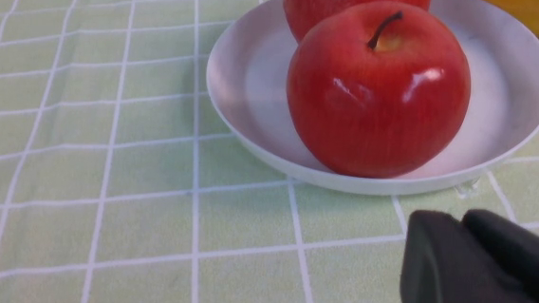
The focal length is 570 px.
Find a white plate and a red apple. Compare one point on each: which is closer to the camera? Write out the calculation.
White plate: at (250, 53), depth ≈ 35.9 cm
Red apple: at (380, 84), depth ≈ 23.1 cm
Compare the depths: 23.1 < 35.9
Closer: red apple
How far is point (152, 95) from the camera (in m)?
0.347
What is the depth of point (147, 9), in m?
0.426
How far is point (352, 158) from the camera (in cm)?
24.9
